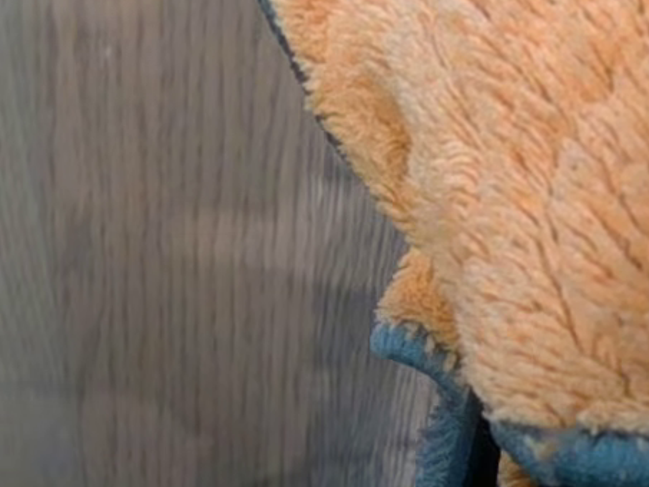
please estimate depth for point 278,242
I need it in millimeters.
~449 mm
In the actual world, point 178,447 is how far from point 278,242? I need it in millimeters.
~129 mm
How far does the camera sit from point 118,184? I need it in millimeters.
~454 mm
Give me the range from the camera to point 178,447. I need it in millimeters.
~497 mm
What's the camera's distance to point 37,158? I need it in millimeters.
~457 mm
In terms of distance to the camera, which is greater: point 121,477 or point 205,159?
point 121,477
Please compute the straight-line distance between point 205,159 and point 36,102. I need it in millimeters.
~76 mm
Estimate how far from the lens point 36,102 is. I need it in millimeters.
~448 mm
